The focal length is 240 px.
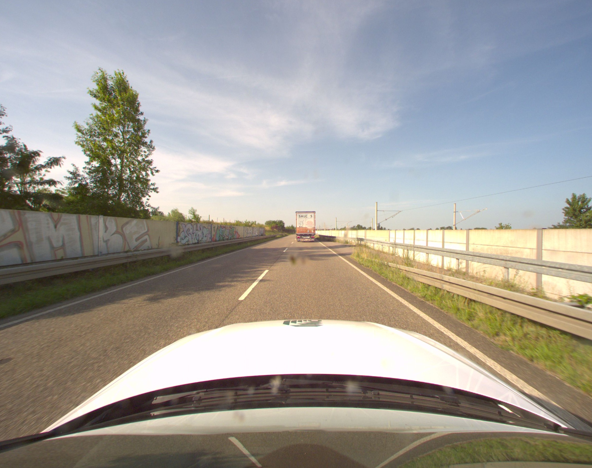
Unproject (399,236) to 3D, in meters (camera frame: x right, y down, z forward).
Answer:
(12.36, 0.26, 27.97)

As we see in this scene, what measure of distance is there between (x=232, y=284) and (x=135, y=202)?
14320 mm

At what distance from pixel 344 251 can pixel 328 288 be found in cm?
1008

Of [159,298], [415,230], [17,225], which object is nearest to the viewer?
[159,298]

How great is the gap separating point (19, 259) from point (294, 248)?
15298 mm

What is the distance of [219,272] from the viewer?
8.81 m

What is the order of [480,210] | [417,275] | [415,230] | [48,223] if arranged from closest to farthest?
1. [417,275]
2. [48,223]
3. [415,230]
4. [480,210]

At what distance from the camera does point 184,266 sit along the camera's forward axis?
10350 millimetres

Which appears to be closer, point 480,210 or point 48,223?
point 48,223

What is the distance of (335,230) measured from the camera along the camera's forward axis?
78.2 m

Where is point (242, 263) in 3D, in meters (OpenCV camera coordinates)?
(-2.47, 1.36, 10.96)

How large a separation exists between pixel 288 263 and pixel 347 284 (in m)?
4.76

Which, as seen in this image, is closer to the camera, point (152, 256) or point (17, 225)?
point (17, 225)

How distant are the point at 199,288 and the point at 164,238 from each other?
9926 mm

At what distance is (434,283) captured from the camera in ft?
17.4

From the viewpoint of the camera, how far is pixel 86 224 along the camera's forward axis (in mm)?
9361

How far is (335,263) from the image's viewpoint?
10.6m

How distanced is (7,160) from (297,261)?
14618 millimetres

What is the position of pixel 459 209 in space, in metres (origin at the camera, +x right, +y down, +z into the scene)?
(26.06, -3.82, 37.11)

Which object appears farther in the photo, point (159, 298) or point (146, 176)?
point (146, 176)

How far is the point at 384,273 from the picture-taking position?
7.50 metres

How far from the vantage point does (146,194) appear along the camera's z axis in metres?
16.8

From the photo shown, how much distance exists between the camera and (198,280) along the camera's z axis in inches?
290
